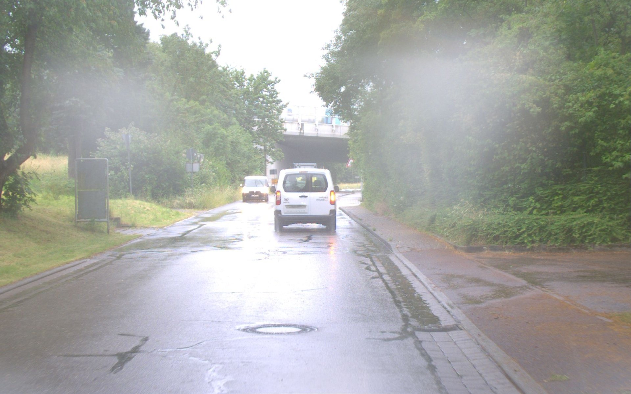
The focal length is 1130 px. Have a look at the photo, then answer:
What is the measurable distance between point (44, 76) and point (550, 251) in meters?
13.8

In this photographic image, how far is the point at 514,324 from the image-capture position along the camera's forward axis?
1137 centimetres

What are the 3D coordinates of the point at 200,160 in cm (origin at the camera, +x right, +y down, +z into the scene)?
(-591, -171, 5897)

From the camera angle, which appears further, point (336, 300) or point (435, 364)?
point (336, 300)

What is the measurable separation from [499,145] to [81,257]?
8.56 m

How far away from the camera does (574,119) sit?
22.0 meters

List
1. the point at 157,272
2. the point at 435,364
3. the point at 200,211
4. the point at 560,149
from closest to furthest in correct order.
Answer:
the point at 435,364 < the point at 157,272 < the point at 560,149 < the point at 200,211

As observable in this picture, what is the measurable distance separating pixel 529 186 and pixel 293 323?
11940 mm

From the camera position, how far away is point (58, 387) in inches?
319

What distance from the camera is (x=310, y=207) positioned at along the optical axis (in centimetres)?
3152

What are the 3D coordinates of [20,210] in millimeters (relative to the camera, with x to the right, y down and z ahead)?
(-6966, 428, 26793)

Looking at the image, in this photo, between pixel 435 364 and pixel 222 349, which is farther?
pixel 222 349

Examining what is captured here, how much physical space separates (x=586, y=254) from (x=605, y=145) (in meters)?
2.59

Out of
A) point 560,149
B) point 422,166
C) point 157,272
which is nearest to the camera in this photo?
point 157,272

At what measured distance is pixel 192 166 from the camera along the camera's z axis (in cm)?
5855

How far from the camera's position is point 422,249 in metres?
22.9

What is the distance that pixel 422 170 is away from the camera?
3588 cm

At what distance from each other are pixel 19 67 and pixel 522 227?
41.1 feet

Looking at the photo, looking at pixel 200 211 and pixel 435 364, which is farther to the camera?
pixel 200 211

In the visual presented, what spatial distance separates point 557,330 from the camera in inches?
429

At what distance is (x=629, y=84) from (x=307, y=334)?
1341cm

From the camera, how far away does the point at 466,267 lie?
60.5ft

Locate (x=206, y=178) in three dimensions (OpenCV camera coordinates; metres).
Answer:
(-6.07, -0.84, 64.25)
